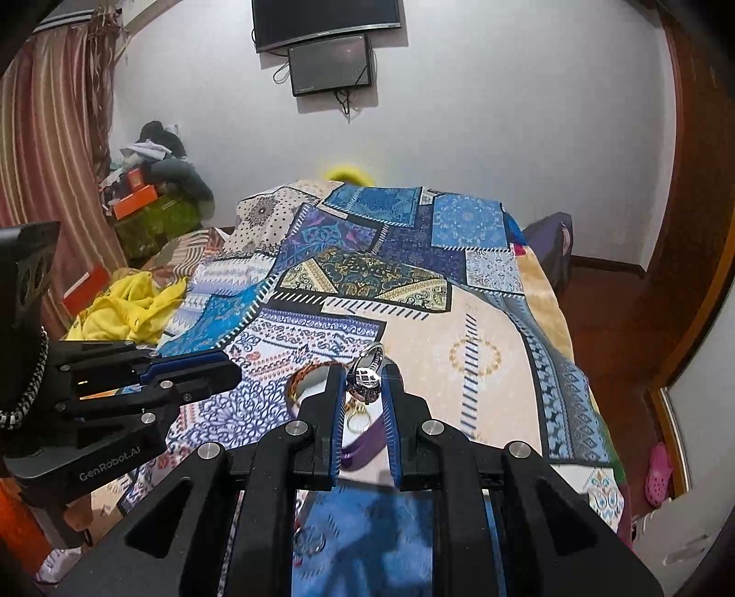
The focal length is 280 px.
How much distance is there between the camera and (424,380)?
25.2 centimetres

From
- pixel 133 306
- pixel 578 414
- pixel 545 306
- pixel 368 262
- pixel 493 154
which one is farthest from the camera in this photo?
pixel 493 154

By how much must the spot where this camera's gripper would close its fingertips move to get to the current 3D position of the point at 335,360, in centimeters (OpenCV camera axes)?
(-2.5, 2.4, 17.1)

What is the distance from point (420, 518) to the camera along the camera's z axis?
0.143m

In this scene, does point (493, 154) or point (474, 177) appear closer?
point (493, 154)

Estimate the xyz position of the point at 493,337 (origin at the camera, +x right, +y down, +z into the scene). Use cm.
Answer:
(14.6, 3.6, 28.2)

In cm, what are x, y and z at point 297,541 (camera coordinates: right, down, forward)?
(-4.1, 16.3, 14.1)

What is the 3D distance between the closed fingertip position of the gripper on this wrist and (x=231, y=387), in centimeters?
7.8

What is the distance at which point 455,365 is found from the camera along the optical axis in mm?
259

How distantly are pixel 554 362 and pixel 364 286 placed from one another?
0.846ft

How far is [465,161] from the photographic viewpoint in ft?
4.009

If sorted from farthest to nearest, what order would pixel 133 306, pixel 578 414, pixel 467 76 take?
pixel 467 76, pixel 133 306, pixel 578 414

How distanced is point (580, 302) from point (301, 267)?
1.484m

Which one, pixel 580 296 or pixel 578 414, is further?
pixel 580 296

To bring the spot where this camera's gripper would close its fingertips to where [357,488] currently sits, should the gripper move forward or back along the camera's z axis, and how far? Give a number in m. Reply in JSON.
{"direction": "forward", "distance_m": 0.045}

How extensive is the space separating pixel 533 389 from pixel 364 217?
62.2 centimetres

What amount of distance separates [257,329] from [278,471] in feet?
0.988

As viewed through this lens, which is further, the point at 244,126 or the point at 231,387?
the point at 244,126

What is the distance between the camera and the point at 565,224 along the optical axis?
1.057 m

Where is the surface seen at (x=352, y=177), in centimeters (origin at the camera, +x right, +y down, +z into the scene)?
(-2.8, -66.1, 138.6)

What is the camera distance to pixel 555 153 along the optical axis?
104.9cm

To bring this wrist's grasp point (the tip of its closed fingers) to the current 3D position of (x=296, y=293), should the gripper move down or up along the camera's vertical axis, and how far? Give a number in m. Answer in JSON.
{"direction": "up", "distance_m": 0.050}

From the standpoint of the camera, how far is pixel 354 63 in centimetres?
94.8

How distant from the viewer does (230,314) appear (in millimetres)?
362

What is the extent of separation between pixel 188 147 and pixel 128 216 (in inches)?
23.15

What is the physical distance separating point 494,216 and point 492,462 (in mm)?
715

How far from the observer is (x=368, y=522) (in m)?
0.149
